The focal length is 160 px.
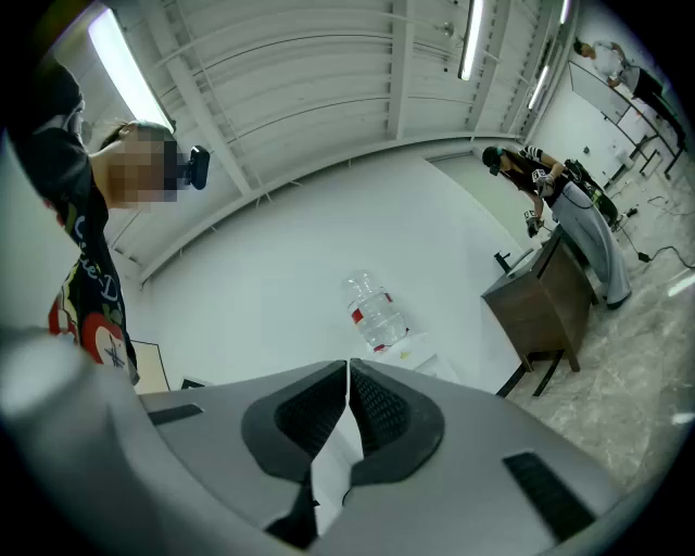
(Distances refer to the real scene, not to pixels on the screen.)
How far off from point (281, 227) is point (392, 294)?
3.531ft

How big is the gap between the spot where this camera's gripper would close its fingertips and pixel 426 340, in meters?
0.695

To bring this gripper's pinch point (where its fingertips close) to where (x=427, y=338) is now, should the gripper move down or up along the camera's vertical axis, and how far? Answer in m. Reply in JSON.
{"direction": "down", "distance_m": 0.221}

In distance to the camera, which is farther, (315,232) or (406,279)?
(315,232)

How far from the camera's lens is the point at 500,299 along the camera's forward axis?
2.921 feet

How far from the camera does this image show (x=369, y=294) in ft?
2.667

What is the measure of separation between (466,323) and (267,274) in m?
1.502

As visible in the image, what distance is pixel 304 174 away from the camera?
56.74 inches

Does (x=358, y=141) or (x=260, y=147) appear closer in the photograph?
(x=260, y=147)

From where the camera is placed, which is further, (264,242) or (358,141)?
(358,141)

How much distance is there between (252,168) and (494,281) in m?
2.312

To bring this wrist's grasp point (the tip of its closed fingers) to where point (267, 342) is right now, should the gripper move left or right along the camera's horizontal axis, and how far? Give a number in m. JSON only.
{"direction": "left", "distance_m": 0.547}

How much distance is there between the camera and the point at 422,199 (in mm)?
1375

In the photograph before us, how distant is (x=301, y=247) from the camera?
4.127ft

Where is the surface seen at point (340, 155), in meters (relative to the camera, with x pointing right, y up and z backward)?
(-0.082, 1.223, -1.435)

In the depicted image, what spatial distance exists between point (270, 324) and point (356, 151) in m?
1.803

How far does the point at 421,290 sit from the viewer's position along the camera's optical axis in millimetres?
1081

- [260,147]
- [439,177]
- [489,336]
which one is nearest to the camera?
[489,336]

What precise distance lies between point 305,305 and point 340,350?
0.374 meters

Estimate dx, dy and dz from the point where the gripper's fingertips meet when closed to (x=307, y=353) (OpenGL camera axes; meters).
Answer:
(-0.252, -0.436, -0.865)

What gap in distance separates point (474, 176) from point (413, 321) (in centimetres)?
220.9

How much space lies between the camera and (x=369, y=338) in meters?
0.791

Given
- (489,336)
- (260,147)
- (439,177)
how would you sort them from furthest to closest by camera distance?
1. (439,177)
2. (260,147)
3. (489,336)

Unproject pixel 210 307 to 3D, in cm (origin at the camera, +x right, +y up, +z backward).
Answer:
(-117.5, -26.4, -113.7)

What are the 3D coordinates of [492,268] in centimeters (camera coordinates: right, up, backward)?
(117.4, 6.5, -108.5)

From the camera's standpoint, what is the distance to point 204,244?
1.396m

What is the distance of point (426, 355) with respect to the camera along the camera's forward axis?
0.637m
